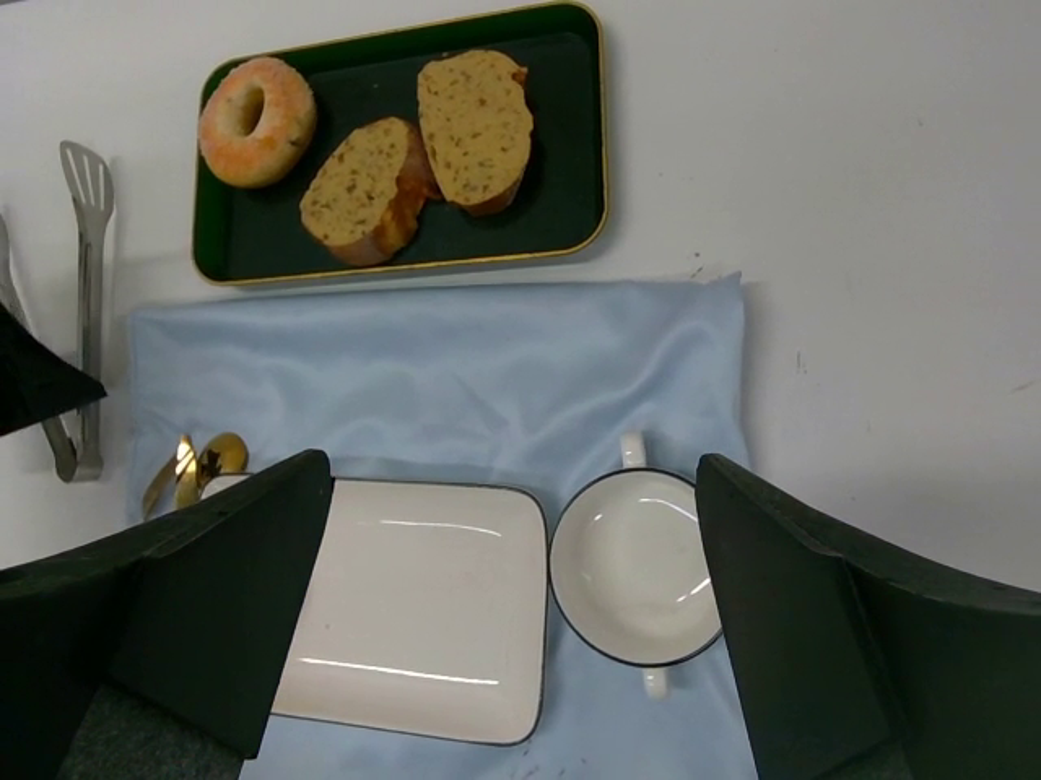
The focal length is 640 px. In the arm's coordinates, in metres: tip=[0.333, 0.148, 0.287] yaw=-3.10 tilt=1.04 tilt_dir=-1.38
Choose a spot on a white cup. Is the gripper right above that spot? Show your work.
White cup: at (630, 580)
Where the gripper would land: (622, 476)
Offset right in the image ≈ -0.001 m
Offset up in the image ≈ -0.061 m
Image right, in the arm's axes = (cos(yaw), sin(yaw)) = (cos(-3.10), sin(-3.10)) = (-0.999, -0.042)
Image up, in the arm's axes = (-sin(yaw), cos(yaw)) = (0.042, -0.999)
Move = offset right × image right + offset up × image up = -0.001 × (-0.999, -0.042) + (-0.061) × (0.042, -0.999) = (-0.002, 0.061) m
New position = tip + move = (0.333, 0.148) + (-0.002, 0.061) = (0.331, 0.209) m
Length of the move = √((-0.002)² + 0.061²) = 0.061 m
Lined up (within 0.02 m)? 0.061 ≥ 0.02, so no
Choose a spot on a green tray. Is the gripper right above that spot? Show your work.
Green tray: at (251, 239)
Where the gripper would land: (622, 476)
Offset right in the image ≈ -0.287 m
Offset up in the image ≈ 0.179 m
Image right, in the arm's axes = (cos(yaw), sin(yaw)) = (cos(-3.10), sin(-3.10)) = (-0.999, -0.042)
Image up, in the arm's axes = (-sin(yaw), cos(yaw)) = (0.042, -0.999)
Move = offset right × image right + offset up × image up = -0.287 × (-0.999, -0.042) + 0.179 × (0.042, -0.999) = (0.294, -0.167) m
New position = tip + move = (0.333, 0.148) + (0.294, -0.167) = (0.627, -0.019) m
Length of the move = √(0.294² + (-0.167)²) = 0.338 m
Lined up (within 0.02 m)? 0.338 ≥ 0.02, so no
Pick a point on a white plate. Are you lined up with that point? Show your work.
White plate: at (420, 634)
Where the gripper would land: (622, 476)
Offset right in the image ≈ -0.132 m
Offset up in the image ≈ -0.100 m
Image right, in the arm's axes = (cos(yaw), sin(yaw)) = (cos(-3.10), sin(-3.10)) = (-0.999, -0.042)
Image up, in the arm's axes = (-sin(yaw), cos(yaw)) = (0.042, -0.999)
Move = offset right × image right + offset up × image up = -0.132 × (-0.999, -0.042) + (-0.100) × (0.042, -0.999) = (0.128, 0.105) m
New position = tip + move = (0.333, 0.148) + (0.128, 0.105) = (0.461, 0.253) m
Length of the move = √(0.128² + 0.105²) = 0.166 m
Lined up (within 0.02 m)? 0.166 ≥ 0.02, so no
